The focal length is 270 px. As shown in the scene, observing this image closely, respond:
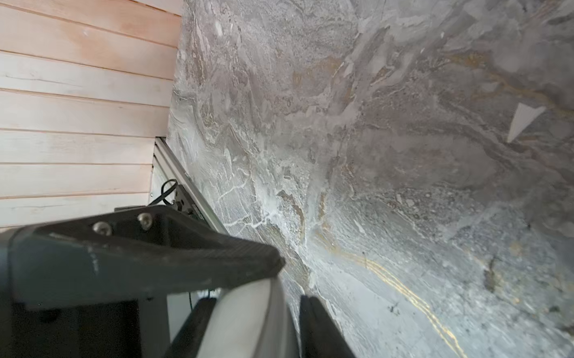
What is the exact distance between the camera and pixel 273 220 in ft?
0.99

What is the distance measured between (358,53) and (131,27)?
0.52 metres

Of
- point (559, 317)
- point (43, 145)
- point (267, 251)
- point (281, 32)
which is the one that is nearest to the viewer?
point (267, 251)

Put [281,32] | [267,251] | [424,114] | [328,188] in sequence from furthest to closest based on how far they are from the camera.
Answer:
[281,32]
[328,188]
[424,114]
[267,251]

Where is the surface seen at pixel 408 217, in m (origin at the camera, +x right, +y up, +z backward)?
(0.078, -0.022, -0.188)

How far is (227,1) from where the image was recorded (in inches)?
14.06

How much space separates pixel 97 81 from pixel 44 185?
0.24 metres

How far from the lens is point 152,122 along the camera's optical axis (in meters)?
0.61

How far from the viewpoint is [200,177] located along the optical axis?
453mm

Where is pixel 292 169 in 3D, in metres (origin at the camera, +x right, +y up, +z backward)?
(0.003, 0.010, -0.272)

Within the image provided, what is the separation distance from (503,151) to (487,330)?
0.09m

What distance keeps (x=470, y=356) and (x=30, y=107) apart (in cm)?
70.1

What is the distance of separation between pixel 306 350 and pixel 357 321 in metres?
0.16

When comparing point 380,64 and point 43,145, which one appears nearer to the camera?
point 380,64

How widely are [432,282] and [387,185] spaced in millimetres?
61

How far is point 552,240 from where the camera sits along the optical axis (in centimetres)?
14.0

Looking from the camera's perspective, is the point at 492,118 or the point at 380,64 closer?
the point at 492,118

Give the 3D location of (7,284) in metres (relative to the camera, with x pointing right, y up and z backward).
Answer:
(-0.086, -0.030, -0.078)

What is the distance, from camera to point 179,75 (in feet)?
1.70

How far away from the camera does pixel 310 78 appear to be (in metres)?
0.25

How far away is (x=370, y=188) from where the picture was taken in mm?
208

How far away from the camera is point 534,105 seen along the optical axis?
0.457ft
